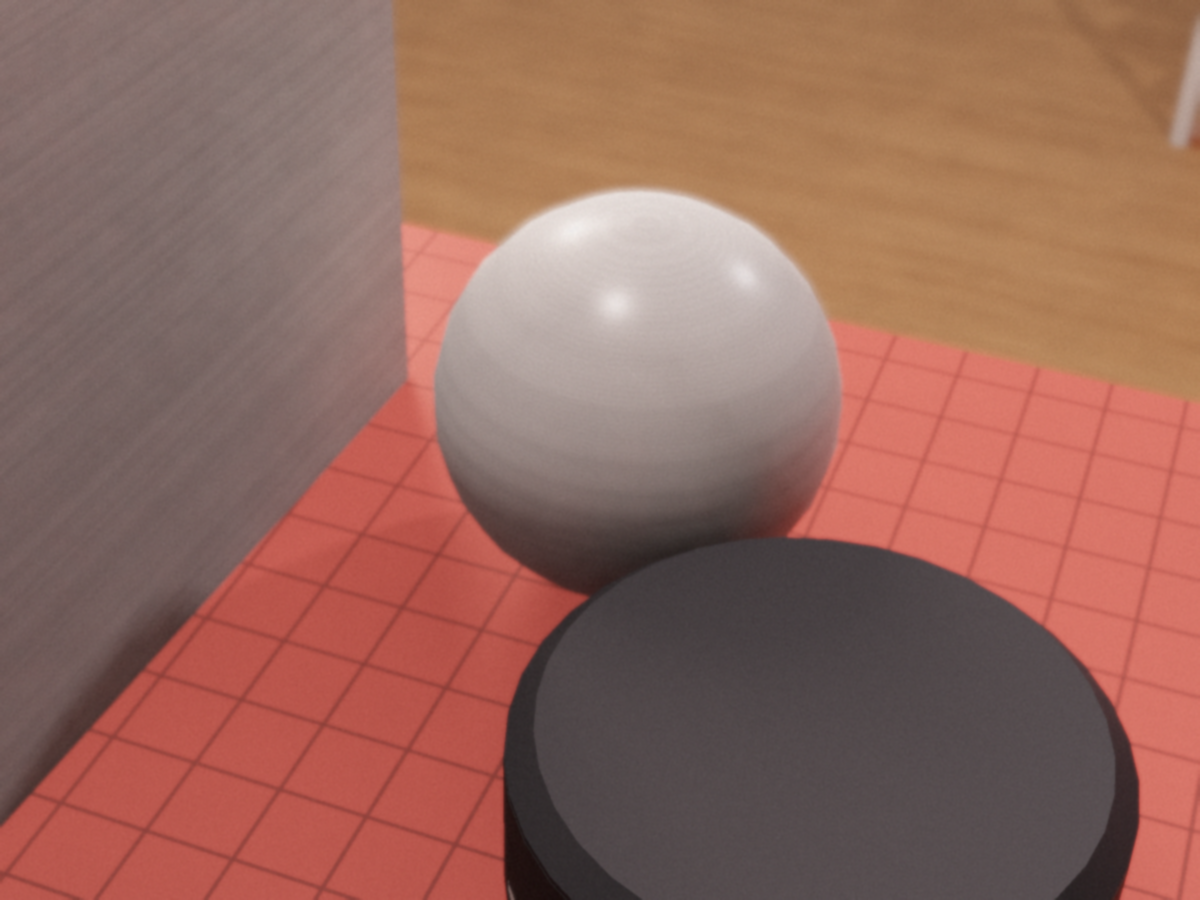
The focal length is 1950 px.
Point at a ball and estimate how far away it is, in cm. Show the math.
Position in the image: (635, 388)
Opposite edges: (437, 443), (828, 323)
Apparent size = √((828 - 437)² + (443 - 323)²) = 409 px
True size ≈ 6.5 cm
Distance = focal length · true size / apparent size = 1950 · 6.5 / 409 = 31.0 cm
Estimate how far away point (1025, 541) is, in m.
0.344
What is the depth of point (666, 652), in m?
0.270
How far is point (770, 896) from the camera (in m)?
0.237
